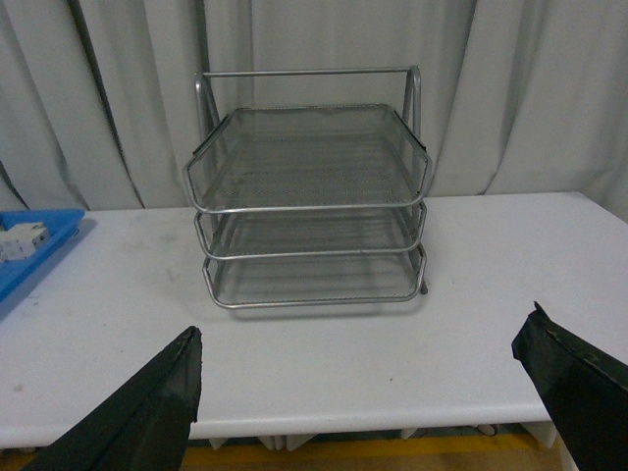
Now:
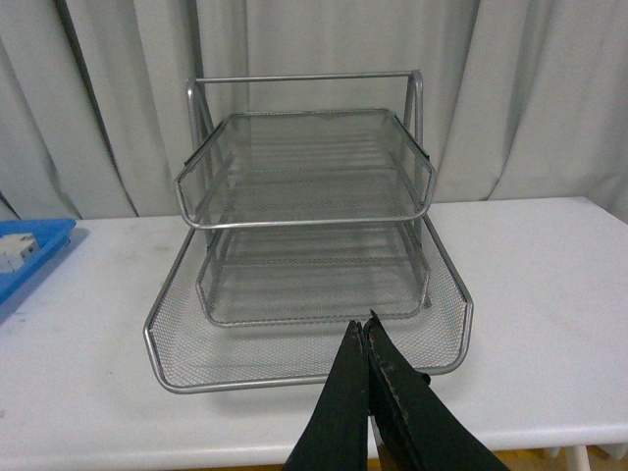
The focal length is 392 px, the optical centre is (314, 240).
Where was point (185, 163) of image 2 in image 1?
[194, 152]
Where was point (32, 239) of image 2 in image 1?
[43, 228]
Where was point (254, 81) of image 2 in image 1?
[259, 76]
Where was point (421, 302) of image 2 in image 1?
[417, 287]
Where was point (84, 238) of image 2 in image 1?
[92, 229]
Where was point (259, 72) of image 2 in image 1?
[264, 67]
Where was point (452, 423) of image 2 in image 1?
on the gripper
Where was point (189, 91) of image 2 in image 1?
[197, 85]
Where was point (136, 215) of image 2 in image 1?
[143, 206]
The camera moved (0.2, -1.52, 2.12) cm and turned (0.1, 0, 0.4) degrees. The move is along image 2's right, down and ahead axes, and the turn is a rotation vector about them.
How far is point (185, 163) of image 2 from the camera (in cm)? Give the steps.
Same point in image 1: (194, 152)
Lens distortion: small
Corrected for the turn = (194, 152) rotated by (-0.1, 0, -0.4) degrees = (193, 154)
Shift in y = 154 - 163 = -9 px, too small to triangulate
Estimated depth ≈ 43.2 cm
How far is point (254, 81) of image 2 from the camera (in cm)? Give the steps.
Same point in image 1: (259, 76)
Lens distortion: small
Corrected for the turn = (259, 76) rotated by (-0.1, 0, -0.4) degrees = (258, 77)
Shift in x = 258 - 254 = 4 px, too small to triangulate
Estimated depth ≈ 59.7 cm
